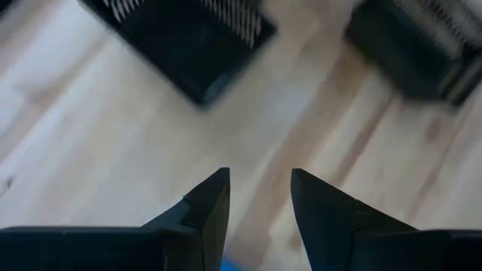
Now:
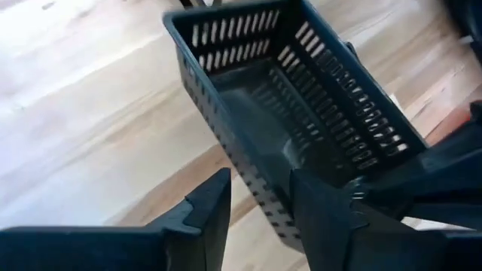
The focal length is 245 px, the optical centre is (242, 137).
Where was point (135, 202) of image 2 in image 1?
[262, 170]
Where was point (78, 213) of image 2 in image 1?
hidden
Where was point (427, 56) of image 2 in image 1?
out of view
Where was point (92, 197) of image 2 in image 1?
hidden
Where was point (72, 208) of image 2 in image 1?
hidden
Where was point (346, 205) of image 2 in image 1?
on the gripper
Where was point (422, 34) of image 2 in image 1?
out of view
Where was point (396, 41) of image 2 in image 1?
out of view
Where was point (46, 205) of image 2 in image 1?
hidden
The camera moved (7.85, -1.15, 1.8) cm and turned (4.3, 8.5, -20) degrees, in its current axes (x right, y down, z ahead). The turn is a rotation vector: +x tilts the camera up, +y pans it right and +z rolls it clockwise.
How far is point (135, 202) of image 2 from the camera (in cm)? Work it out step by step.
Match in image 1: (262, 170)
Lens distortion: small
With the camera's turn undone = (262, 170) rotated by (-4.3, -8.5, 20) degrees = (210, 187)
Parallax in x = 210 - 135 = 75 px
Pixels from centre = 210 - 242 = -32 px
Depth = (focal length * move right - pixels from centre * move ahead) / parallax = (245 * 7.85 - (-32) * 1.8) / 75 = (1923.25 - (-57.6)) / 75 = 1980.85 / 75 = 26.4 cm
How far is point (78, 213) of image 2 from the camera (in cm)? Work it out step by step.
Match in image 1: hidden, so can't triangulate
Depth ~ 24.6 cm
